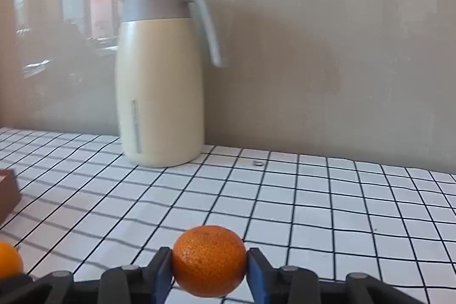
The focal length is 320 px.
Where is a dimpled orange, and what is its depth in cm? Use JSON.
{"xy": [209, 256], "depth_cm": 12.9}
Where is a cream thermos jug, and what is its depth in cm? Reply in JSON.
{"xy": [159, 81], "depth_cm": 41.0}
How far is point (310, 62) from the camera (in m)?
0.459
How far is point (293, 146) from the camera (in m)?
0.526
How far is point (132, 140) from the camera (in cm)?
45.2
